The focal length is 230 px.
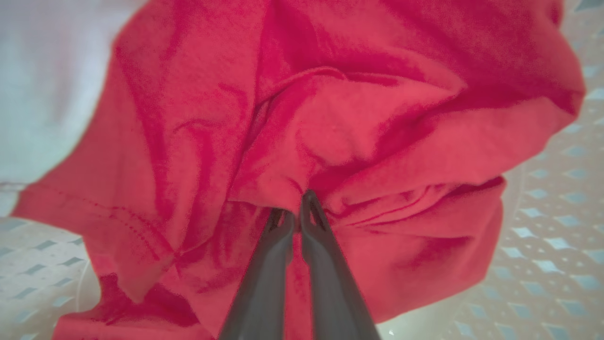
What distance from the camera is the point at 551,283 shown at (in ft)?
0.40

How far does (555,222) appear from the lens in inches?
4.89
